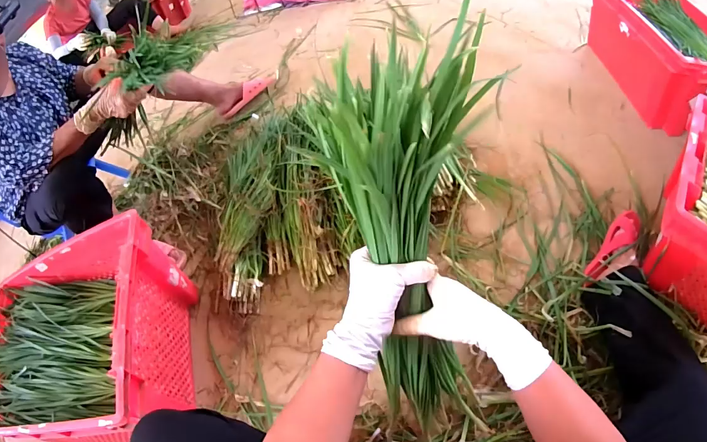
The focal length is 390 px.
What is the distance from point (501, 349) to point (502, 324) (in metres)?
0.028

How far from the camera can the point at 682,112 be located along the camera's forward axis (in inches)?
31.34

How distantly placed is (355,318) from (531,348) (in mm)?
184

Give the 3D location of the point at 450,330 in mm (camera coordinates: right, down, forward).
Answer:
(100, 114, 380)

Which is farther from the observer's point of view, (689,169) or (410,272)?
(689,169)

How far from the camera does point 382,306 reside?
0.384 m

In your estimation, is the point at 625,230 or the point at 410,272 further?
the point at 625,230

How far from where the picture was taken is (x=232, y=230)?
0.885 metres

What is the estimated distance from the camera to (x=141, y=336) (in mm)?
655

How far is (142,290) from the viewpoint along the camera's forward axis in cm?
71.8

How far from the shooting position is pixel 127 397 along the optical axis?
19.13 inches

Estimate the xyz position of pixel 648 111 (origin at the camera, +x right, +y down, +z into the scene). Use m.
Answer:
(0.883, -0.367, 0.893)

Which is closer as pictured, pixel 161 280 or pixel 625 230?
pixel 625 230

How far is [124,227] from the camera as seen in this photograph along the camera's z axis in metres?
0.693

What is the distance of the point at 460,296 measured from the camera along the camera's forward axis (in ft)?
1.317

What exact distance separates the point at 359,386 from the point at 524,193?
27.42 inches

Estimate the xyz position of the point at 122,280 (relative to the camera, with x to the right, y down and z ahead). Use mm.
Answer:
(-425, 96, 605)

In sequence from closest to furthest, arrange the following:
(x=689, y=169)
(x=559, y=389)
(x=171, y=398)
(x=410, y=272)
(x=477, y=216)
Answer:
1. (x=559, y=389)
2. (x=410, y=272)
3. (x=689, y=169)
4. (x=171, y=398)
5. (x=477, y=216)

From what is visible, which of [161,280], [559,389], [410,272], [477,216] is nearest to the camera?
[559,389]

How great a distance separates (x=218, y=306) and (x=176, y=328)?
123mm

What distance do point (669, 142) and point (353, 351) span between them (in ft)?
3.758

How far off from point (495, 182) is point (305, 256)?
1.608 feet

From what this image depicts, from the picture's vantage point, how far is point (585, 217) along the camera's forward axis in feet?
2.631
